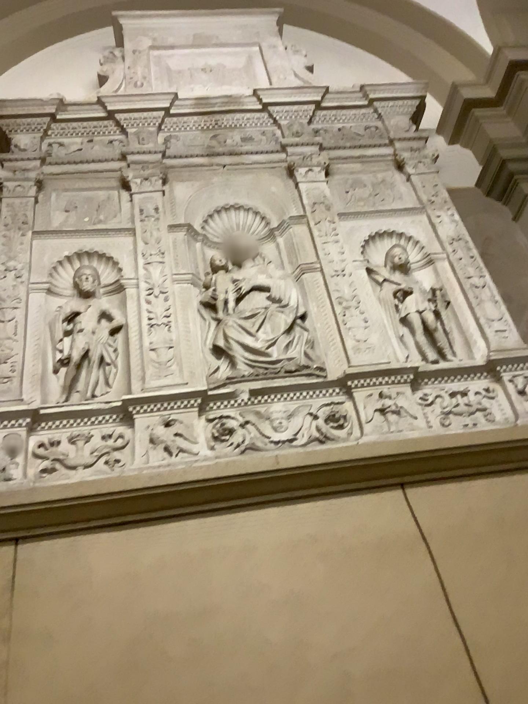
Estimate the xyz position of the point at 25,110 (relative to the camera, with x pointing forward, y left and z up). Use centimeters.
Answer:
(295, 121, 121)

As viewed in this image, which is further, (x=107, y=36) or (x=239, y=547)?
(x=107, y=36)

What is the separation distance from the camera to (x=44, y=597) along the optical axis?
165cm

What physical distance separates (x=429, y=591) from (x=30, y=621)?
3.71 ft

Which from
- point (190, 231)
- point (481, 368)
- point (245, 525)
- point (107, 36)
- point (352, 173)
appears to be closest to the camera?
point (245, 525)

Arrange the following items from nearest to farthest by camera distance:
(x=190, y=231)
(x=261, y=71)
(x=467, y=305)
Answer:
(x=467, y=305), (x=190, y=231), (x=261, y=71)

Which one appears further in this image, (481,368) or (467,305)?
(467,305)

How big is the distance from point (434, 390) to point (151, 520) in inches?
44.0

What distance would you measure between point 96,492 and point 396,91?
2.63m

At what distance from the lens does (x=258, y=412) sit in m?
2.07

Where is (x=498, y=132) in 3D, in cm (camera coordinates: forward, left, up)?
(318, -126, 118)

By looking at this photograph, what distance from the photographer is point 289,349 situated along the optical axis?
2.27 m

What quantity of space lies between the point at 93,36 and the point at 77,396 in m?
2.86

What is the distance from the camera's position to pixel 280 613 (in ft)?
5.45

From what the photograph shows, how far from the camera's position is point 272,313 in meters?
2.38

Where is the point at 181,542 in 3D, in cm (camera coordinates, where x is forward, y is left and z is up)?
(176, 25, -57)

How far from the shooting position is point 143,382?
2154 mm

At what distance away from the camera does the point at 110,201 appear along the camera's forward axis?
2738mm

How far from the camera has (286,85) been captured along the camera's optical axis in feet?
10.5

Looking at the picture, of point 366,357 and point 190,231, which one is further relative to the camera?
point 190,231

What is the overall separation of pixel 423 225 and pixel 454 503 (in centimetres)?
139

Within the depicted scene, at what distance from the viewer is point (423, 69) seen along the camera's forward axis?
3.71m

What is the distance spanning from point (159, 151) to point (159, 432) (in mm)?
1597
